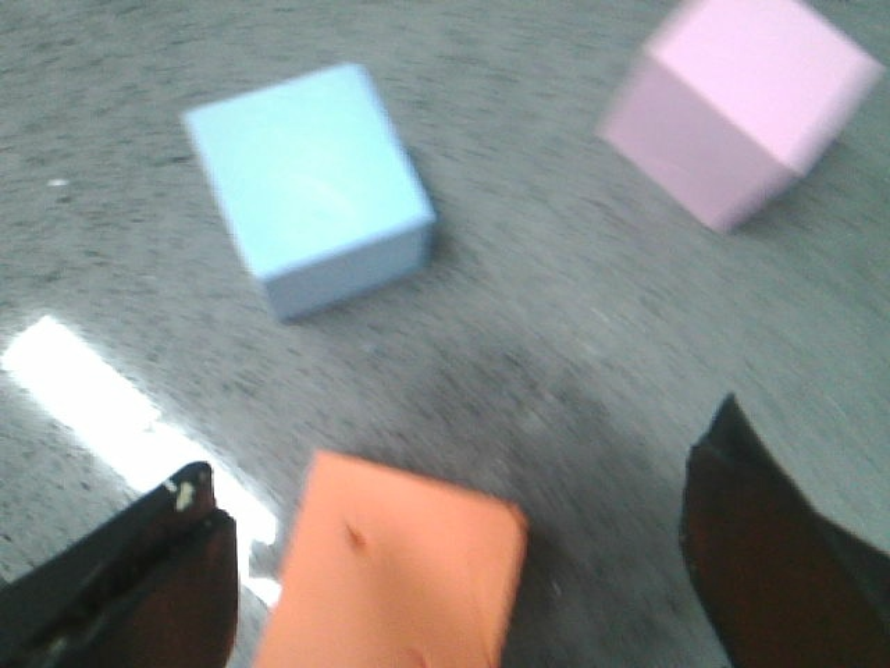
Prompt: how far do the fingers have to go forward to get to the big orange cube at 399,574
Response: roughly 0.058 m

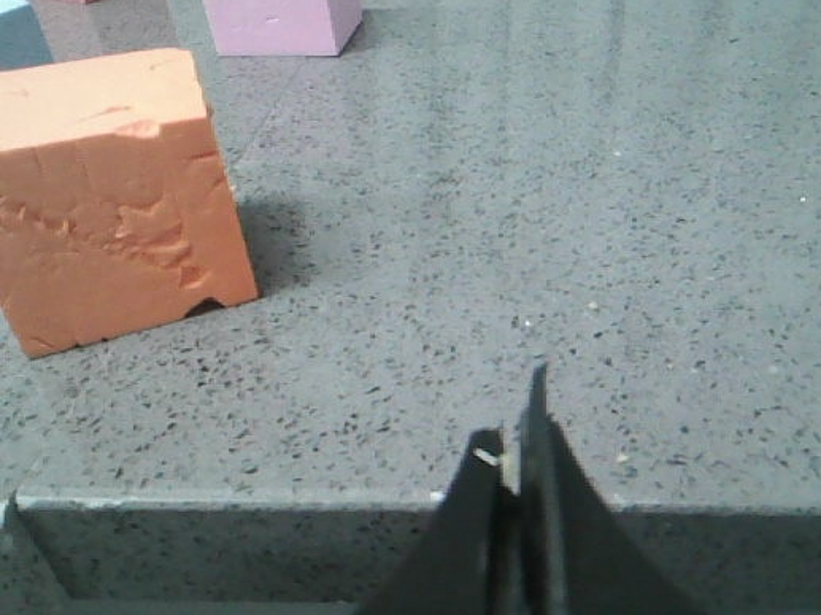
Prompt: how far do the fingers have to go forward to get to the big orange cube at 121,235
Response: roughly 0.097 m

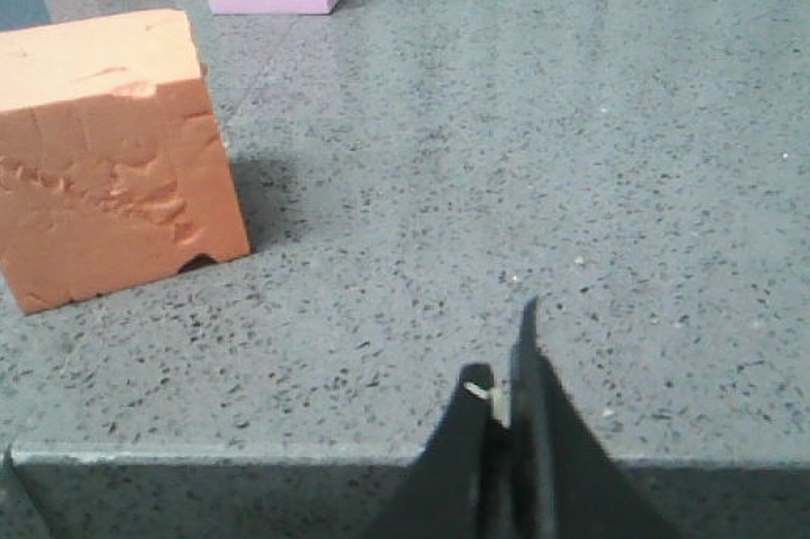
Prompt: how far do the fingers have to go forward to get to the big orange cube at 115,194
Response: roughly 0.097 m

